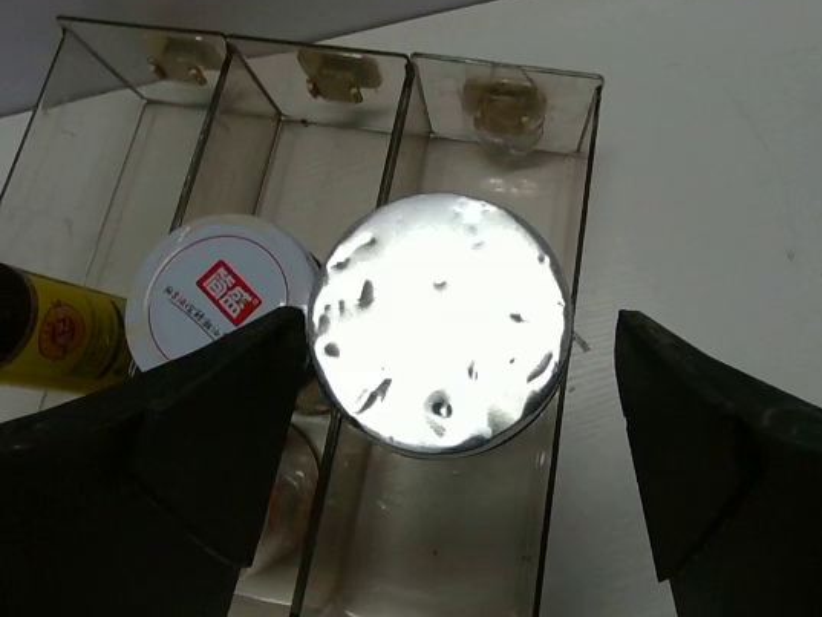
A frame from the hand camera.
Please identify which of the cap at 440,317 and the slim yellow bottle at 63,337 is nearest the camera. the cap
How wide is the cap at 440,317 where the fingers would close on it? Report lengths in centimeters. 5.4cm
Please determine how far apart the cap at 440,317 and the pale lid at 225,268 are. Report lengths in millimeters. 96mm
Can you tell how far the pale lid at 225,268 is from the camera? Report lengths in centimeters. 18.9cm
